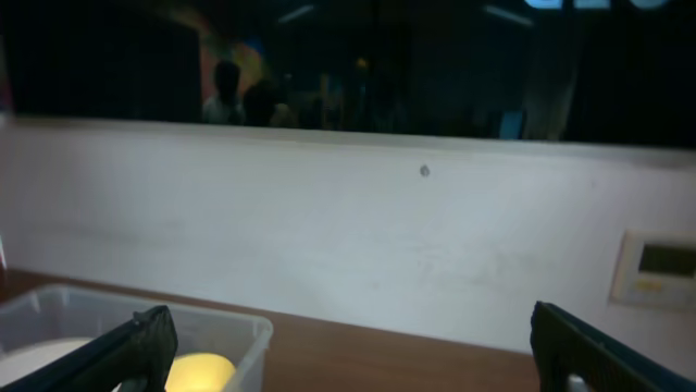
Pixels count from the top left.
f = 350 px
**Camera-to-white wall near (348,229) range? A rough figure will do.**
27 in

**I'd like to know how much farther point (338,289) is than the yellow bowl near (196,372) from where the camera is. A rough figure will do.**
9 in

**Depth order question: does point (481,207) come after point (200,176) going away from the camera? True or false?**
false

**If I drew a straight line from the white wall near (348,229) to the yellow bowl near (196,372), how long would it be? A rough figure will do.**
14 in

**I'd like the distance from the camera to point (190,206). A rough figure will do.**
30 in

**How far into the scene is point (647,265), counting from the camera? A rough figure will do.**
23 in

**I'd like the distance from the camera to point (123,346). A rough figure will do.**
3 in

